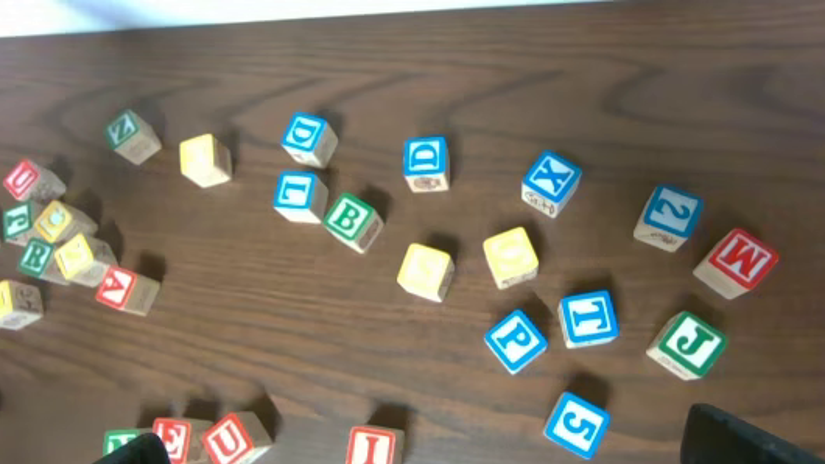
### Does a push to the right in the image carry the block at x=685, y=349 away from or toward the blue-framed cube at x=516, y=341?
away from

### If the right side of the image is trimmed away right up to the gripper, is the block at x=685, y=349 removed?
yes

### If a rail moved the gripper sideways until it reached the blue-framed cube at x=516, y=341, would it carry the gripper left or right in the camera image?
right

